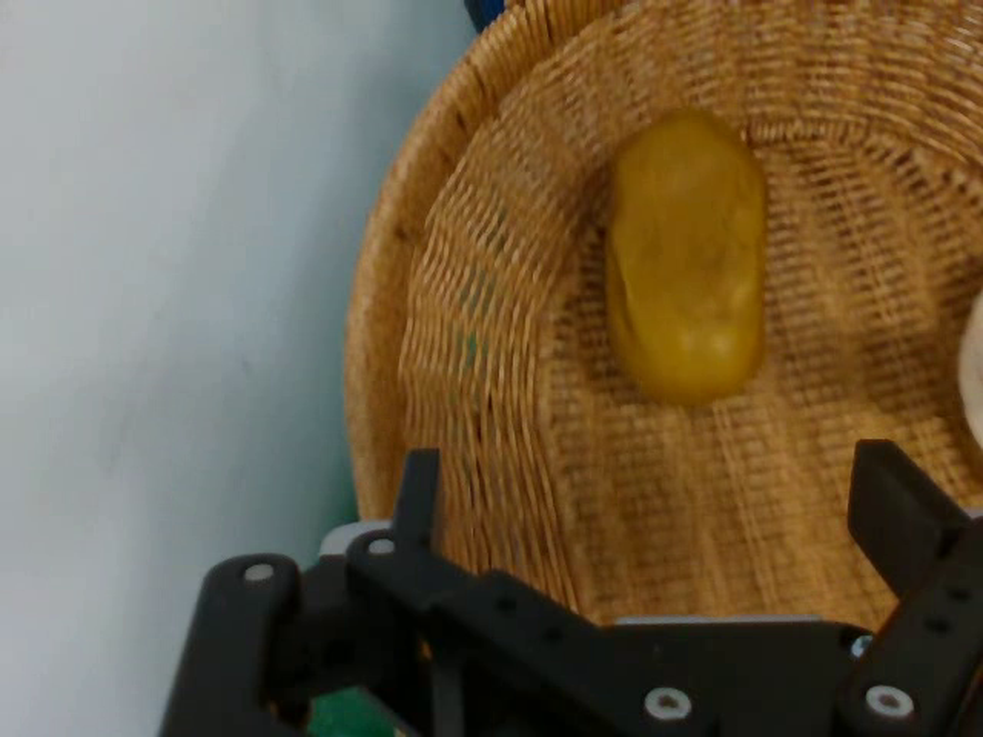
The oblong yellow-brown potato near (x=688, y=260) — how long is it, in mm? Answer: Approx. 88 mm
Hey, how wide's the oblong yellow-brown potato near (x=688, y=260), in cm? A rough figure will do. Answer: Approx. 4 cm
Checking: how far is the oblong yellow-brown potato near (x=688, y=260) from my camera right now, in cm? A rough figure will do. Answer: Approx. 26 cm
